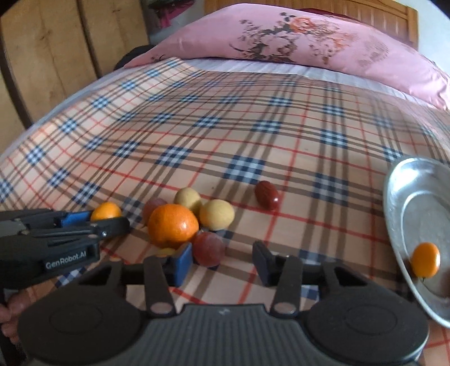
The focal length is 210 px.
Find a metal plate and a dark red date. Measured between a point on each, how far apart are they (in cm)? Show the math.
Metal plate: at (399, 203), depth: about 17.1 cm
Dark red date: at (267, 195), depth: about 18.8 cm
Offset across the image: about 15.3 cm
Depth offset = 18.8 - 17.1 = 1.7 cm
Distance = sqrt(offset across the image^2 + depth offset^2) = sqrt(15.3^2 + 1.7^2) = 15.4 cm
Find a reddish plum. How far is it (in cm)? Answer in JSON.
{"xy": [209, 249], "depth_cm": 15.3}
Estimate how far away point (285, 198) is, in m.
0.202
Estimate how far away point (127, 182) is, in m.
0.254
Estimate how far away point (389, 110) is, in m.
0.290
